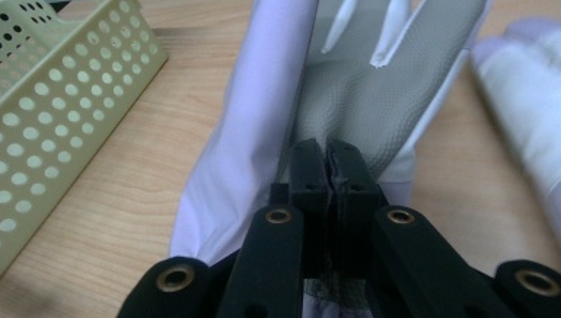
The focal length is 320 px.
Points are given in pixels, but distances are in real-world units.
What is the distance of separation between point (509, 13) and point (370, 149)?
21.3 cm

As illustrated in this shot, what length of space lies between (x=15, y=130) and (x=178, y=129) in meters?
0.109

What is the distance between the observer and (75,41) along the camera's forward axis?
0.250 meters

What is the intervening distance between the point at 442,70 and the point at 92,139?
275 millimetres

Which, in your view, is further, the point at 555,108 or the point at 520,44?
the point at 520,44

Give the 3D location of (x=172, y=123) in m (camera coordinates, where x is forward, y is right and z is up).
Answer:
(0.278, -0.094, 0.031)

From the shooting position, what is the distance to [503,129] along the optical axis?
171mm

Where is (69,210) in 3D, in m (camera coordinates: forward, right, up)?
(0.252, -0.166, -0.041)

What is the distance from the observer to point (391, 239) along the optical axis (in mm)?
63

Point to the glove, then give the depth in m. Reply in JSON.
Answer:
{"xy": [367, 88], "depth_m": 0.150}

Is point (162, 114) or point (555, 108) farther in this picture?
point (162, 114)

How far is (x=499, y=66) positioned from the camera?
18.1 cm

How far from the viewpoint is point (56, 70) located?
24.1 cm

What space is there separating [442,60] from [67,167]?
279 millimetres

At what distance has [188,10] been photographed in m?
0.393

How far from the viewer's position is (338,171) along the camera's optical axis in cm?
8.7

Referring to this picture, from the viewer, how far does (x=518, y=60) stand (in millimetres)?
174

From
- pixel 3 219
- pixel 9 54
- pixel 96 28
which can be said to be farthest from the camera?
pixel 9 54
